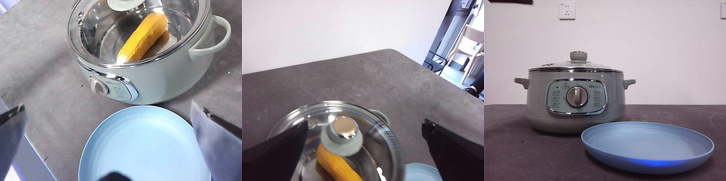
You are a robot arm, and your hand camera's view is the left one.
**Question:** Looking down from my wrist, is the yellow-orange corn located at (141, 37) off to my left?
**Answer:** No

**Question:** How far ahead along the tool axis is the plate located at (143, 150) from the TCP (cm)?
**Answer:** Around 19.2 cm forward.

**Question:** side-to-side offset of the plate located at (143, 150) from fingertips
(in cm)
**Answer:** It's 5.3 cm right.

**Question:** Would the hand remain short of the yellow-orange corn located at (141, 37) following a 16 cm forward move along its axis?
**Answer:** Yes

